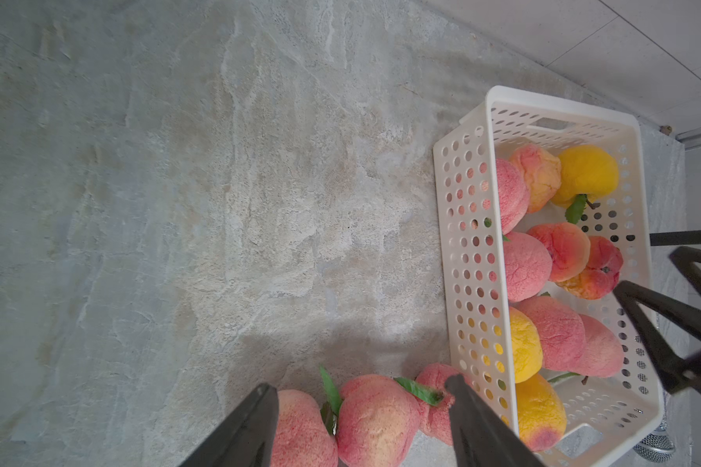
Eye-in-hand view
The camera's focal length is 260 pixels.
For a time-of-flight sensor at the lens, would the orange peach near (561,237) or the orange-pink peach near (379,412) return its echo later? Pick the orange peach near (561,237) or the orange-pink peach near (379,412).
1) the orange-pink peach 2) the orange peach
2) the orange peach
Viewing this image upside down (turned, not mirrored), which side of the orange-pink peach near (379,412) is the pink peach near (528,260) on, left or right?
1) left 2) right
1) left
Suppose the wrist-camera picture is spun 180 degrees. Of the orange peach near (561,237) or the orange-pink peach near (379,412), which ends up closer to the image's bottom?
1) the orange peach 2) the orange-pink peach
1) the orange peach
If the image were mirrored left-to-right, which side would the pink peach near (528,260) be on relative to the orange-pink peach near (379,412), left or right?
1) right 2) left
2) left
